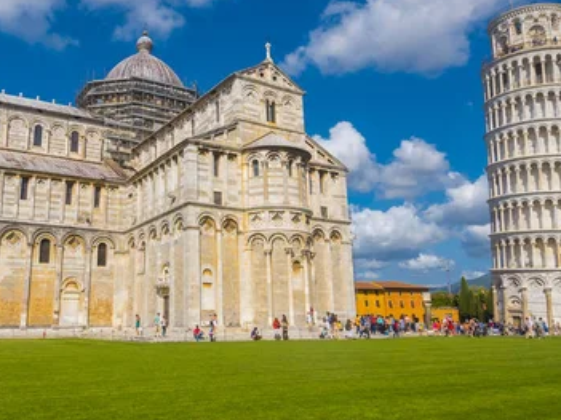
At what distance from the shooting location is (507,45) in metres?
66.8

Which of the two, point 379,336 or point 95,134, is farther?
point 95,134

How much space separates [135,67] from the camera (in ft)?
181

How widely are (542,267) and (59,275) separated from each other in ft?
156

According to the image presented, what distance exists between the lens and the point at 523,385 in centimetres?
1147

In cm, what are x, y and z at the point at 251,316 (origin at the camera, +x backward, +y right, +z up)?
(-3390, -184, -652)

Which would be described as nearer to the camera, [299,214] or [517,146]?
[299,214]

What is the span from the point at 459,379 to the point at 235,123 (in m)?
26.6

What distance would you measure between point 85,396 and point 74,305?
101 ft

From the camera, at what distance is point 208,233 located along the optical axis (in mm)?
34179

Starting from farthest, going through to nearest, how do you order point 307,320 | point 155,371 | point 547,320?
point 547,320 → point 307,320 → point 155,371

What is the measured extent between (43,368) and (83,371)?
1.45m

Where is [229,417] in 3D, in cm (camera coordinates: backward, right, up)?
(-798, -75, -299)

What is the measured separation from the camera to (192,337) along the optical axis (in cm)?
3124

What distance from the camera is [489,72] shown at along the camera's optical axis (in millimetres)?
67050

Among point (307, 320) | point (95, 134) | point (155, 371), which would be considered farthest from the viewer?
point (95, 134)

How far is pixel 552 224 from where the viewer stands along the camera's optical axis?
199 feet

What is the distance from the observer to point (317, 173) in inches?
1591

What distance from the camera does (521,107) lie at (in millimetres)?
63746

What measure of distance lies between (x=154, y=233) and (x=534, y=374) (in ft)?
91.9

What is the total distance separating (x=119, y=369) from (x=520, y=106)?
60.5m

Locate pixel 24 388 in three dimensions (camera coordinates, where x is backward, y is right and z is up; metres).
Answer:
(-10.11, -4.90, -3.44)

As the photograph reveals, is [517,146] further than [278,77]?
Yes
